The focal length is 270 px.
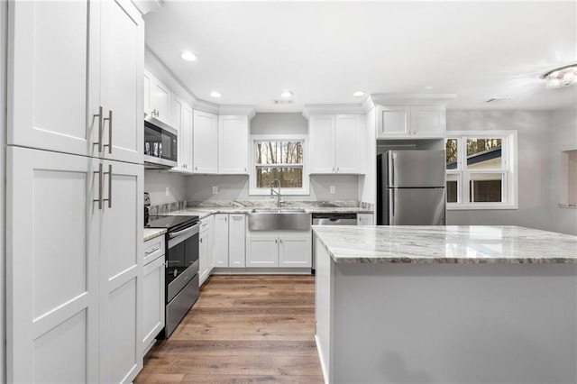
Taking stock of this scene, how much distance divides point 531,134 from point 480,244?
4.19 meters

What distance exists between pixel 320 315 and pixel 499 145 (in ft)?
14.6

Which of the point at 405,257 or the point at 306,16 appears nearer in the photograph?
the point at 405,257

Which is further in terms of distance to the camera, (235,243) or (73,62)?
(235,243)

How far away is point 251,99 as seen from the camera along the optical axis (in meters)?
3.71

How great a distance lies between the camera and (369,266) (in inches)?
54.7

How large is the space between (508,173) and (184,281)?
196 inches

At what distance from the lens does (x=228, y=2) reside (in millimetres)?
1791

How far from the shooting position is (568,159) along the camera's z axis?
4156 mm

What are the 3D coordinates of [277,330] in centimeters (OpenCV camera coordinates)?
(-10, 118, 231)

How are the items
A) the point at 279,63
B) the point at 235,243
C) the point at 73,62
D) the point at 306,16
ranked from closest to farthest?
the point at 73,62, the point at 306,16, the point at 279,63, the point at 235,243

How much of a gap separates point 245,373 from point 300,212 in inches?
89.5

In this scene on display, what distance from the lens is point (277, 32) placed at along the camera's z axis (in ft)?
6.91

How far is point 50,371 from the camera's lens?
1029mm

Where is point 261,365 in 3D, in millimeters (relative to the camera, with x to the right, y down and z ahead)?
(-188, 1189, 1860)

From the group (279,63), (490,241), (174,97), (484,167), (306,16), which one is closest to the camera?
(490,241)

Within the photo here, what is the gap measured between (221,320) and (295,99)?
2.82 meters

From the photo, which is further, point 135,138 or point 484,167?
point 484,167

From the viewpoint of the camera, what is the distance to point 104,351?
1.32 meters

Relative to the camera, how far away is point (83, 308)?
118 centimetres

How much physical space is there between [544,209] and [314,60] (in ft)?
14.7

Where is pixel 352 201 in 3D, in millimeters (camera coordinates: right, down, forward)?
(1021, 152, 4363)

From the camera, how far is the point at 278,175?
4.48 m
